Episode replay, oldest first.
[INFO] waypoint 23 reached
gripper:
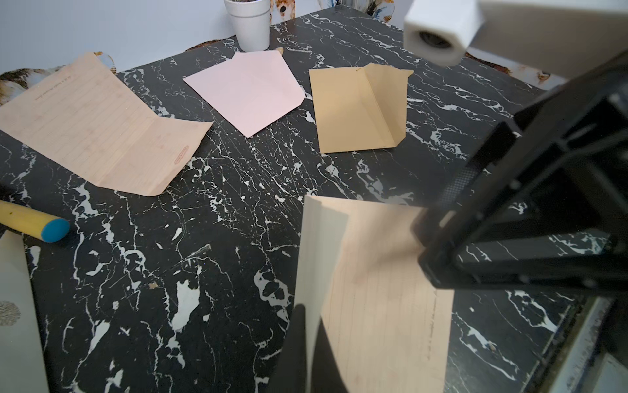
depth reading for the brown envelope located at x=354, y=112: 0.36 m
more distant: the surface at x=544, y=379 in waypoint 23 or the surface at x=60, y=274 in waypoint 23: the surface at x=60, y=274 in waypoint 23
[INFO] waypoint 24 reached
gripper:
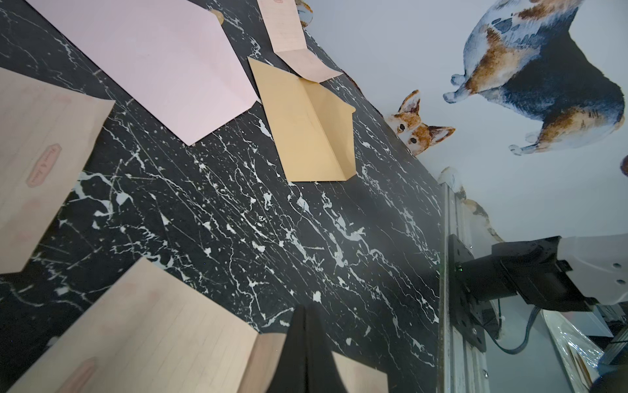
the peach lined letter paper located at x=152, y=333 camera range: 0.14 m
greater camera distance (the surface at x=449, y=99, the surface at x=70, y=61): the surface at x=449, y=99
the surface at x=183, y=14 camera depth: 0.27 m
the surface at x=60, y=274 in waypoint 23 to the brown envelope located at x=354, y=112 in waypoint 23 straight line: 0.41 m
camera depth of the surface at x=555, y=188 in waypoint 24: 0.53 m
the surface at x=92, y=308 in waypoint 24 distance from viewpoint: 0.13 m
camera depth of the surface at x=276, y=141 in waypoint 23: 0.33 m
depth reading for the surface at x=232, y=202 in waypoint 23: 0.27 m
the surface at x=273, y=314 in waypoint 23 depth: 0.20 m
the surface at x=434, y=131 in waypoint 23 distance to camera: 0.34 m
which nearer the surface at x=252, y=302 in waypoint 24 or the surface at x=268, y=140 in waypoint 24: the surface at x=252, y=302 in waypoint 24
